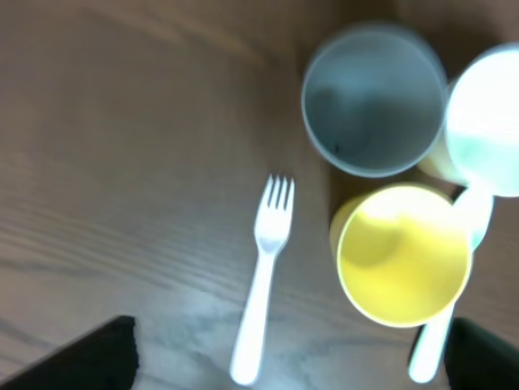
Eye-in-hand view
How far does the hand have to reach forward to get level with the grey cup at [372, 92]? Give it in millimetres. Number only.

196

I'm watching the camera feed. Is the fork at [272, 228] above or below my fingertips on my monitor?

above

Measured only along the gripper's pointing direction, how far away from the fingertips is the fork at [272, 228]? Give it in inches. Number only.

6.7

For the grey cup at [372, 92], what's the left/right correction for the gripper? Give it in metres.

right by 0.061

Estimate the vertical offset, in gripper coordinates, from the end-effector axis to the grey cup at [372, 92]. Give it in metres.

up by 0.029

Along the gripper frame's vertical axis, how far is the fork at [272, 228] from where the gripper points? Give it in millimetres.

down by 65

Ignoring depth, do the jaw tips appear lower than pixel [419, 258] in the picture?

yes

